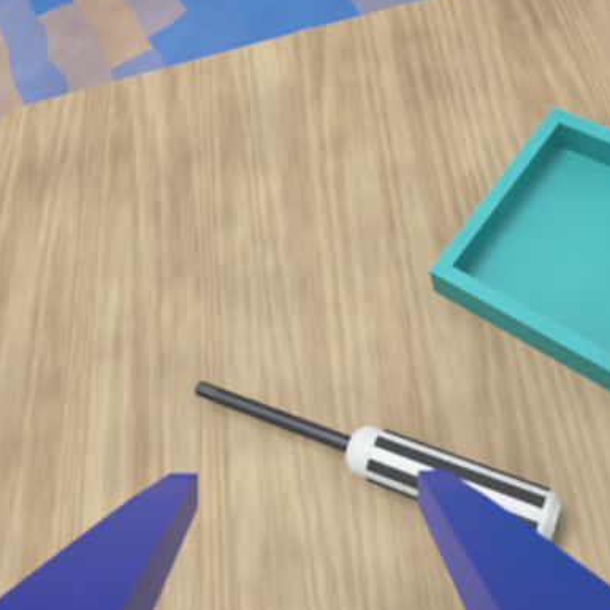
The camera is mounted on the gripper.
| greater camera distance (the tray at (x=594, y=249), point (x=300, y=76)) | point (x=300, y=76) |
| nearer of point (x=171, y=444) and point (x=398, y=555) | point (x=398, y=555) |
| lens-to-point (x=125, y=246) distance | 14.6 inches |
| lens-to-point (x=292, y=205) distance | 14.0 inches |
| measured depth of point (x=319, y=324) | 12.8 inches |
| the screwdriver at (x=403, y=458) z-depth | 10.6 inches |
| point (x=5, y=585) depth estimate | 12.2 inches |
